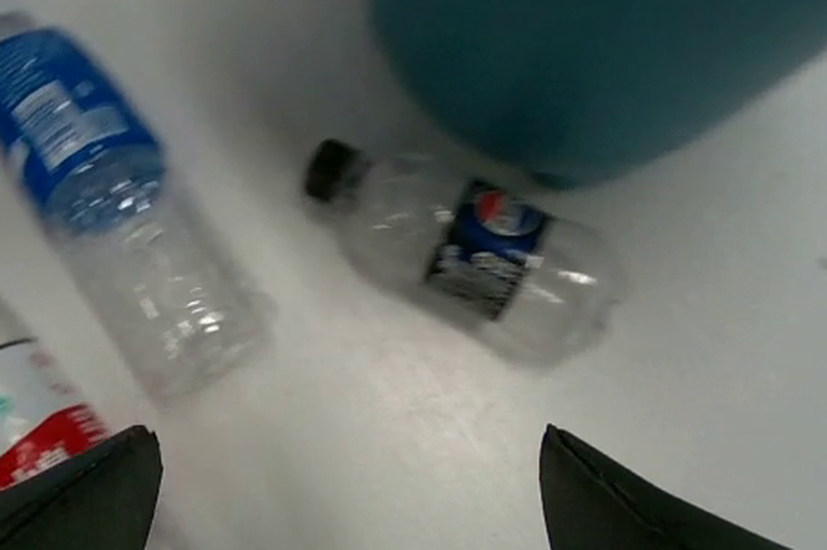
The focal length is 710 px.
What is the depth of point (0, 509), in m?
0.096
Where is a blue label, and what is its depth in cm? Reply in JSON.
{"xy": [55, 113], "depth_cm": 29.1}
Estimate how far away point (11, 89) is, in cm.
29.3
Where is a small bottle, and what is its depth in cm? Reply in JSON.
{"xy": [525, 279], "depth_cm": 30.9}
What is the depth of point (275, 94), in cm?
36.7
